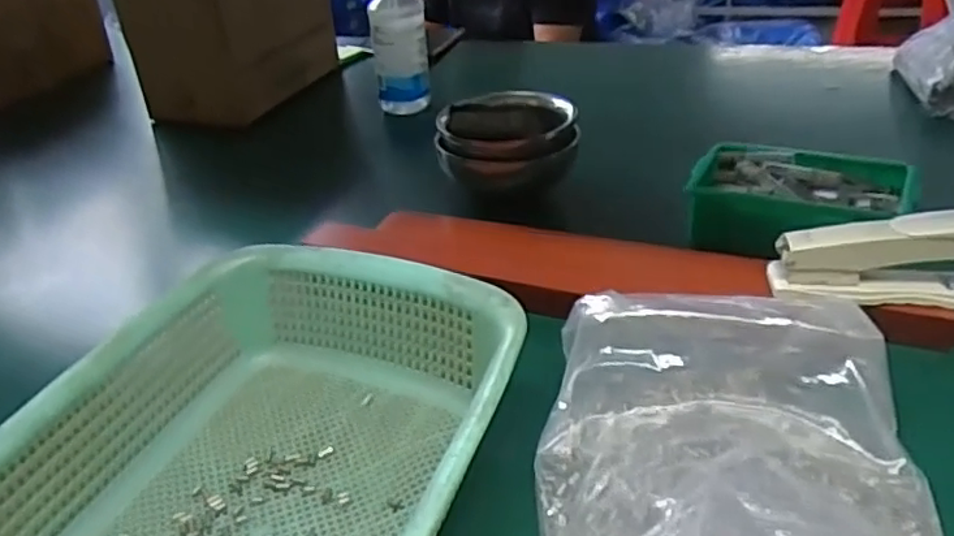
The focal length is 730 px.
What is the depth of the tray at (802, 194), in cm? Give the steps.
Opposite edges: (686, 183), (913, 210)
True span ≈ 17.5 cm
Span in the image = √((913 − 686)² + (210 − 183)²) = 229 px
Depth = focal length × true span ÷ span in the image = 730 × 17.5 ÷ 229 = 55.8 cm
